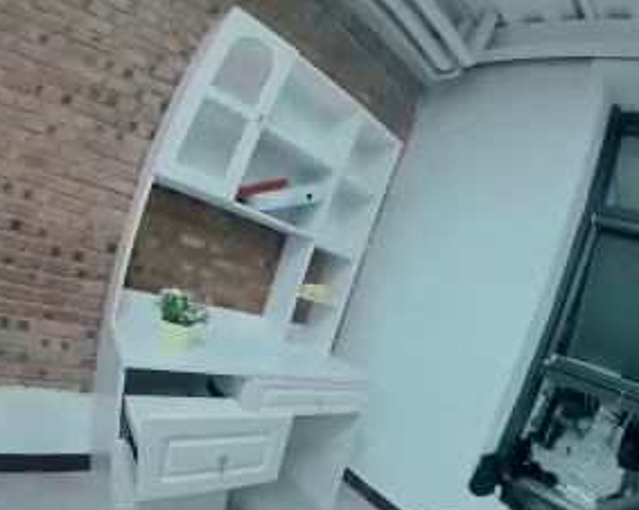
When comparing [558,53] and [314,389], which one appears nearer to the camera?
[314,389]

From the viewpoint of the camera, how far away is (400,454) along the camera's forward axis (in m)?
1.501

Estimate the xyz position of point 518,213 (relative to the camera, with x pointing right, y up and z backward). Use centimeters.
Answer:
(92.1, 24.3, -147.7)

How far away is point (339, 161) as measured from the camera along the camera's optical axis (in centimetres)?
162.6

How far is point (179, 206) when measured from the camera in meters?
1.543

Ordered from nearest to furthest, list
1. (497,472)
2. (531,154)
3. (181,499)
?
(181,499), (497,472), (531,154)

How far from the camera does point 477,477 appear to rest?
1200mm

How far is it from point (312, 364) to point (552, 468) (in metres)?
1.346

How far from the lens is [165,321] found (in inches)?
42.87

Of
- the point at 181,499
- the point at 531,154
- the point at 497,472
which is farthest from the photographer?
the point at 531,154

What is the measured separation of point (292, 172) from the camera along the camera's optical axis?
173.2cm

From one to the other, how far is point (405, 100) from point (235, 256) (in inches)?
56.75

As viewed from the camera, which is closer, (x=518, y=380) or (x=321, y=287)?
(x=518, y=380)

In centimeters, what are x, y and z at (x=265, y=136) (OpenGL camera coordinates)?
(-23.1, 48.9, -148.6)

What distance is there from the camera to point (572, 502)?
1.018 metres

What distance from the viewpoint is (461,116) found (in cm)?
195.8

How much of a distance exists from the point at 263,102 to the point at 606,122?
170.2 cm

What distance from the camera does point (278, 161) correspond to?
168.9 cm

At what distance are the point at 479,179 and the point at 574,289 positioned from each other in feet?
2.505

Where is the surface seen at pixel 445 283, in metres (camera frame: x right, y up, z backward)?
(0.625, -0.125, -1.637)

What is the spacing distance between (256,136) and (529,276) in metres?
1.264

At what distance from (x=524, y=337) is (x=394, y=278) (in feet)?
2.678

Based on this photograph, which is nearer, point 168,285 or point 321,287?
point 168,285
